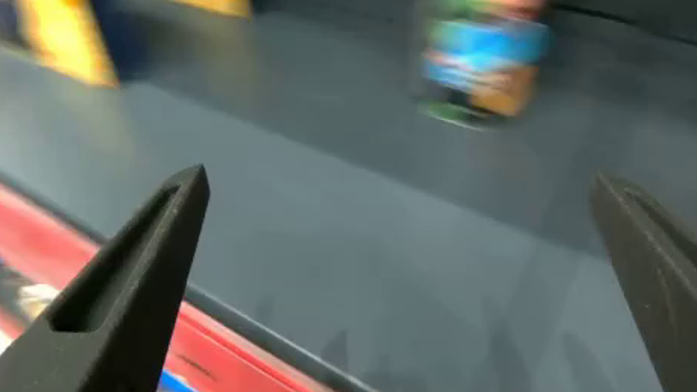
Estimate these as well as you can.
Does the spot at <167, 125> fall at a range of less than 88 centimeters from the camera?
Answer:
Yes.
Depth-wise, the spot at <375, 357> or the spot at <255, 139>: which comes first?
Answer:
spot at <375, 357>
Can you estimate how far the spot at <438, 365> is from the spot at <498, 166>? Use centimetres. Number only.
Answer:
15.3
